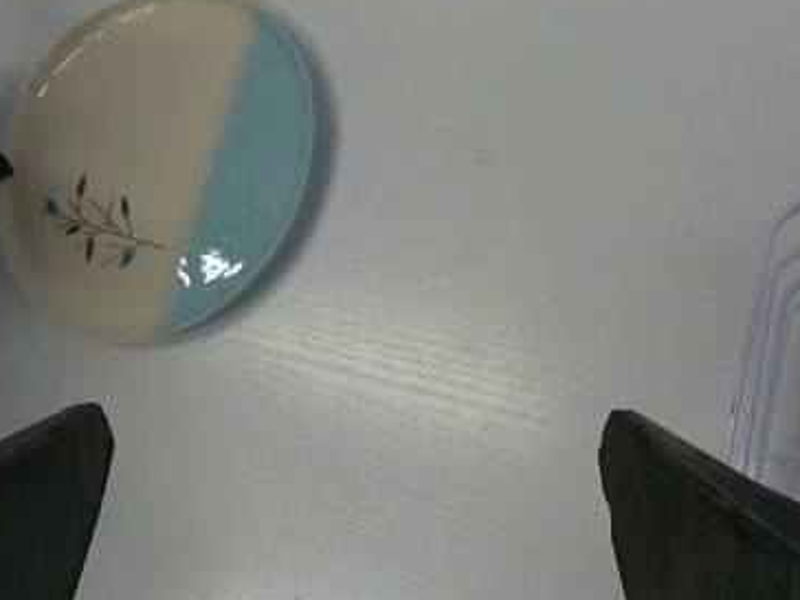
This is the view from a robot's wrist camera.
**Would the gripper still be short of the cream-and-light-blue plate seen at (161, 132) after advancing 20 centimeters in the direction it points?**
Yes.

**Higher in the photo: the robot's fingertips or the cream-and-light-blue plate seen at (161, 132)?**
The cream-and-light-blue plate seen at (161, 132).

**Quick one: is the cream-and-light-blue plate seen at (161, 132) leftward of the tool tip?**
Yes.

